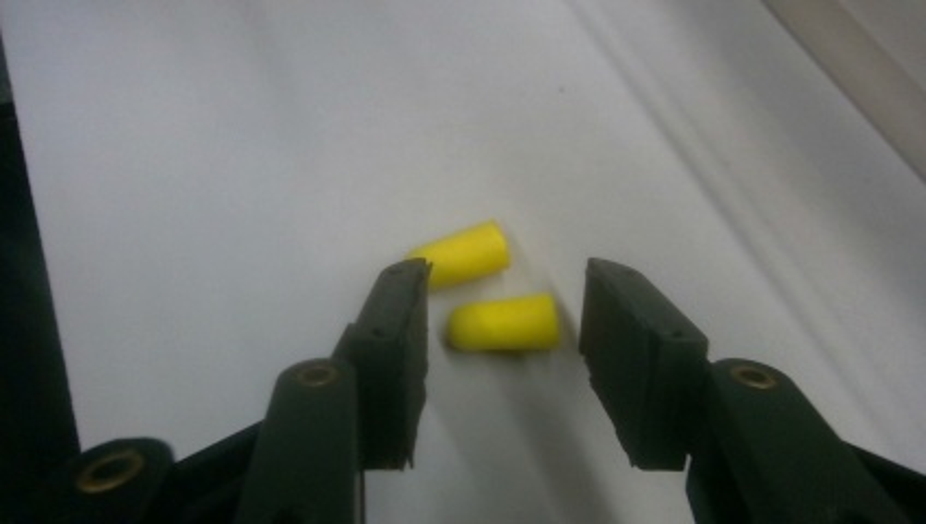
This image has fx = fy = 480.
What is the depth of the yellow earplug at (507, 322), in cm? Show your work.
Physical size ≈ 2.5 cm
Opposite edges: (447, 326), (554, 320)
Apparent size = √((554 − 447)² + (326 − 320)²) = 107 px
Depth = focal length × physical size / apparent size = 480 × 2.5 / 107 = 11.2 cm
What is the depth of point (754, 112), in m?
0.139
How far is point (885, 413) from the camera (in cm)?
11.2
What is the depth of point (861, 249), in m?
0.126
